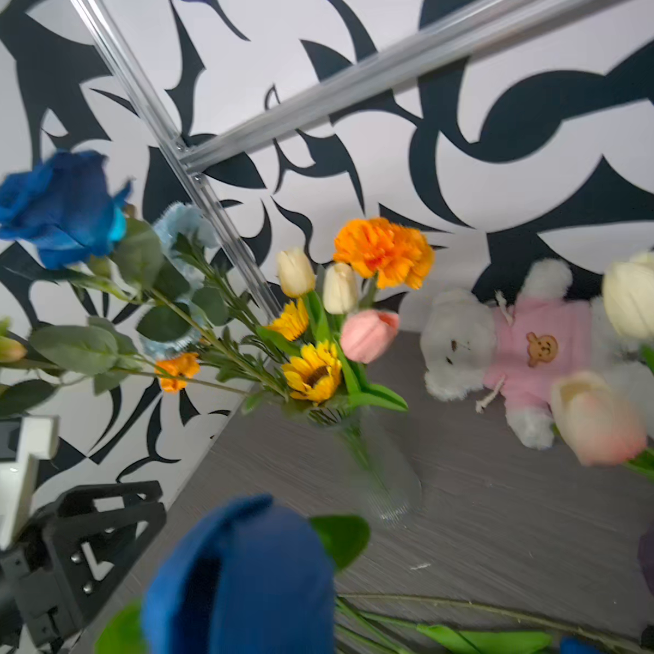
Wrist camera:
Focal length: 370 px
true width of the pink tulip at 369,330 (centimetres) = 3.9
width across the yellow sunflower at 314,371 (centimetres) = 5.5
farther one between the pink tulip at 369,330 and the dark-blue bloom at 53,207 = pink tulip
